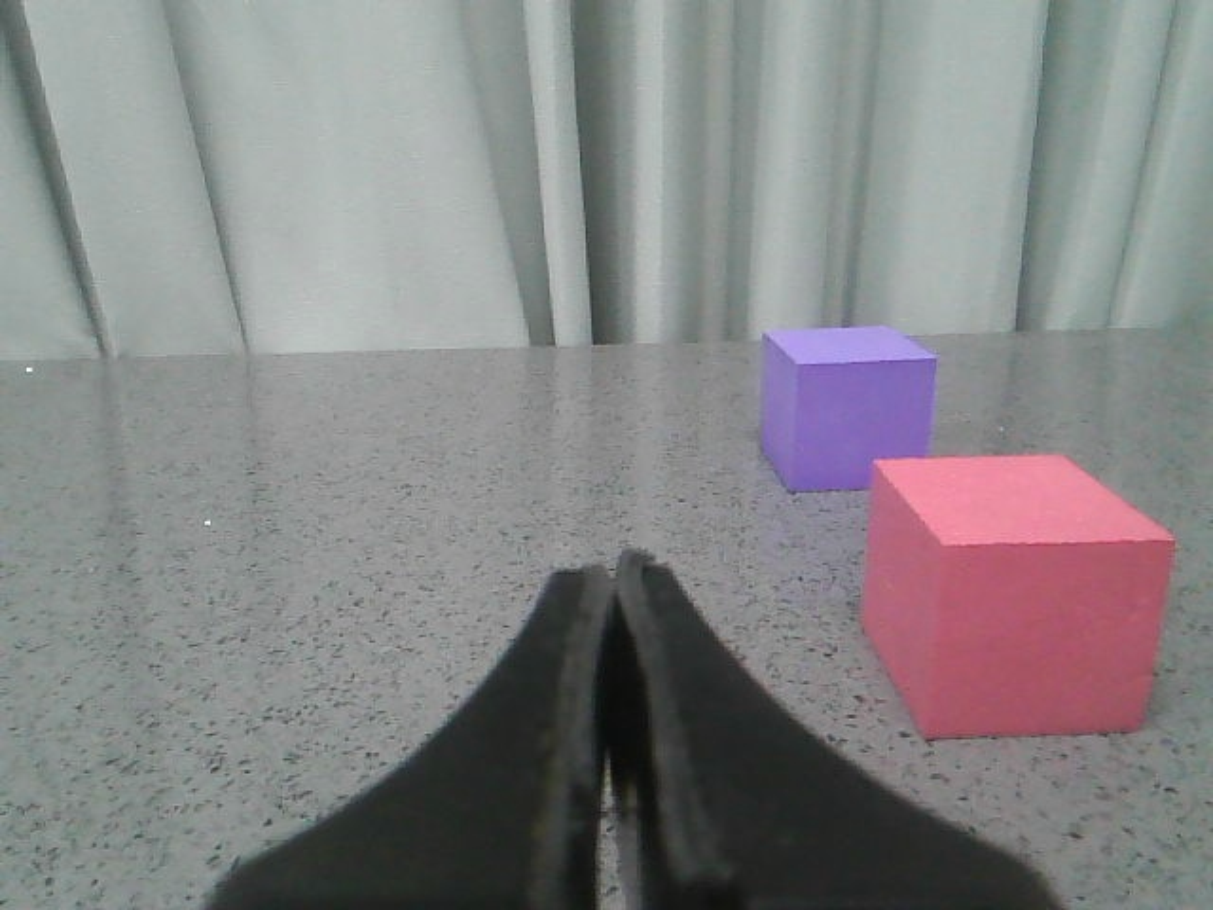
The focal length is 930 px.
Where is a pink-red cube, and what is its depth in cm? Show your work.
Location: (1016, 579)
Edges: (863, 596), (1164, 596)
Size in pixels = 1164 - 863 = 301 px
Real size ≈ 8.5 cm
Distance = focal length * real size / size in pixels = 930 * 8.5 / 301 = 26.3 cm
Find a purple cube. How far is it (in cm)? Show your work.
Location: (848, 393)
Edges: (762, 408), (931, 408)
Size in pixels = 931 - 762 = 169 px
Real size ≈ 7.8 cm
Distance = focal length * real size / size in pixels = 930 * 7.8 / 169 = 42.9 cm
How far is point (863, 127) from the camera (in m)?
0.66
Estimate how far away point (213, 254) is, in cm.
63.4
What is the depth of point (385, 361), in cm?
63.2
